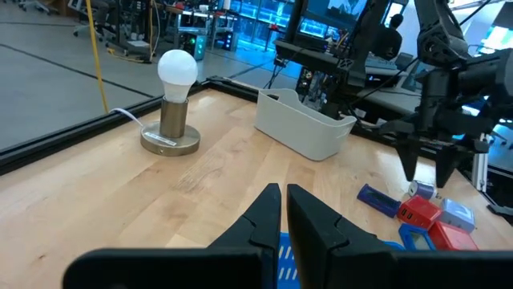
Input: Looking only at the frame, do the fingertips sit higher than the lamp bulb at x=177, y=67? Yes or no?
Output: no
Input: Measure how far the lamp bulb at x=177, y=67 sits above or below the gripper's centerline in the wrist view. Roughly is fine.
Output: up: 4 cm
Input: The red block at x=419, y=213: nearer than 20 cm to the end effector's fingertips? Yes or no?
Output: no
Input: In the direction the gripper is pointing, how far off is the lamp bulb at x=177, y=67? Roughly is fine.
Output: 30 cm
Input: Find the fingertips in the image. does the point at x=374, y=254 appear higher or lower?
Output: lower
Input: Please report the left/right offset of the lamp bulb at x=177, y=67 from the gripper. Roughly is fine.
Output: left: 13 cm
